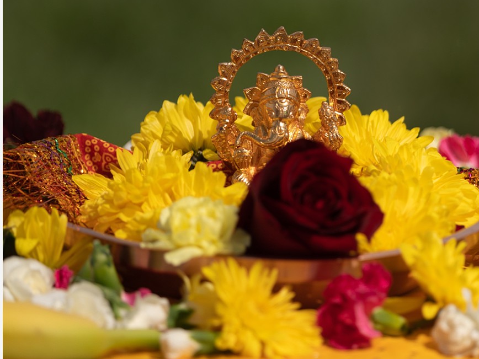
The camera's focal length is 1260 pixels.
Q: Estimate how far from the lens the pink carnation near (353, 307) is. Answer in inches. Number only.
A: 23.4
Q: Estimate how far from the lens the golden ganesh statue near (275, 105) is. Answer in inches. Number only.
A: 28.8
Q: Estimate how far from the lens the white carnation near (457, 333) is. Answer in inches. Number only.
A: 22.9
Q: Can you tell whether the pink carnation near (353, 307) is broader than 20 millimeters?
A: yes
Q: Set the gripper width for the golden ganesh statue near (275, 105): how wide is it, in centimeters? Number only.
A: 8.1
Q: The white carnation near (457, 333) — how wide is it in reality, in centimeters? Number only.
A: 2.7
